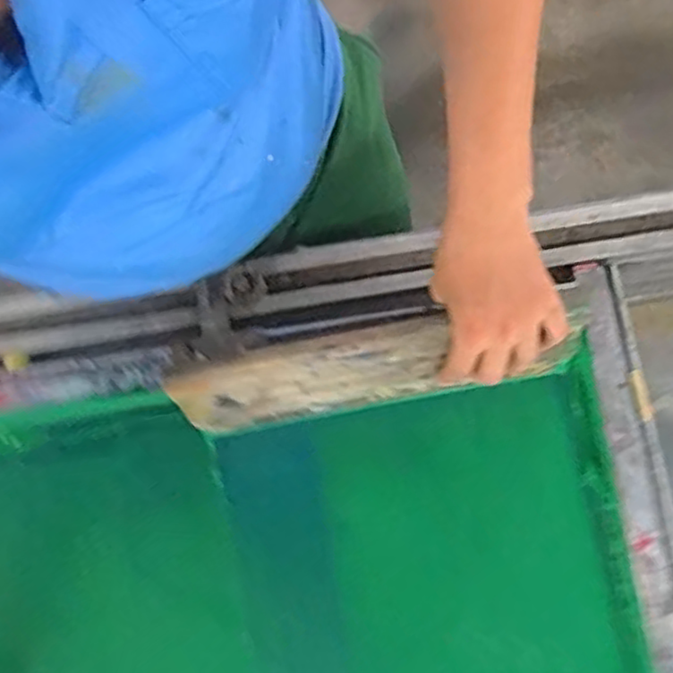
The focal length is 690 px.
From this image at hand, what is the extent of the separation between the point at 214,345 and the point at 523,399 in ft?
0.925

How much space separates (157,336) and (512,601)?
394mm

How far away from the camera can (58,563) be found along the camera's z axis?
24.36 inches

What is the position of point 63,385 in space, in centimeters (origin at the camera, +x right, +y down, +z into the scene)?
(-23.8, 4.4, 62.8)

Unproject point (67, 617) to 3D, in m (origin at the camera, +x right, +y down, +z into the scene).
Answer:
(-0.231, 0.245, 0.609)

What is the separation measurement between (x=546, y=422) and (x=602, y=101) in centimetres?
112.8

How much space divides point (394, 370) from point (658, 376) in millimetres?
253

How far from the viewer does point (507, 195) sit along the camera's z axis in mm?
458

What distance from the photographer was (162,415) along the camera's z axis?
2.054 ft

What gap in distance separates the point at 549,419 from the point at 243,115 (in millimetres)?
383

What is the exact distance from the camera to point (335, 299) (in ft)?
2.075

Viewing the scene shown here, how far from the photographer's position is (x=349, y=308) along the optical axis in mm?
631

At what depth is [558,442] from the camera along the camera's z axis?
605 millimetres

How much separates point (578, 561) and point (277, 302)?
0.353 meters

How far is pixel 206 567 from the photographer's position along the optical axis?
2.022ft

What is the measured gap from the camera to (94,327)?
63.7 cm

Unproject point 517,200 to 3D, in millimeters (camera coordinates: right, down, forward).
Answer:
(123, -91, 461)

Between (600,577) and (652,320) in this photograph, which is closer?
(600,577)

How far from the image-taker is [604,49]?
1533 mm
